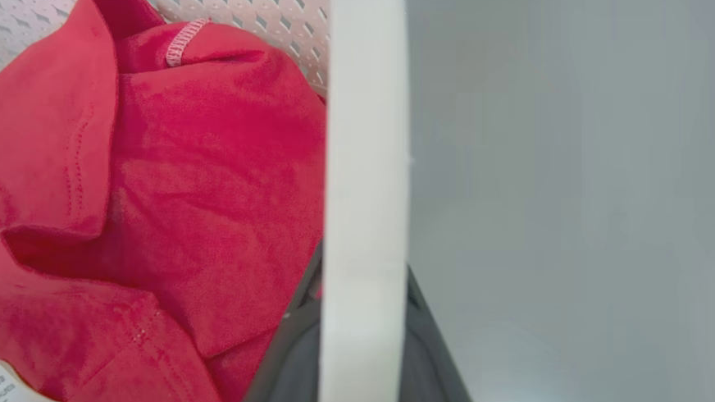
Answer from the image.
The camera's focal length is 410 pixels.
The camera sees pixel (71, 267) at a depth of 16.0 centimeters.
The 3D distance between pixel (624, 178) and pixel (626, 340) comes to 7.5 centimeters.
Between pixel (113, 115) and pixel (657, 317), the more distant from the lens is pixel (657, 317).
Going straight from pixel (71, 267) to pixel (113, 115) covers 6.4 centimeters.
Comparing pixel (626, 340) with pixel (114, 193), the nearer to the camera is pixel (114, 193).
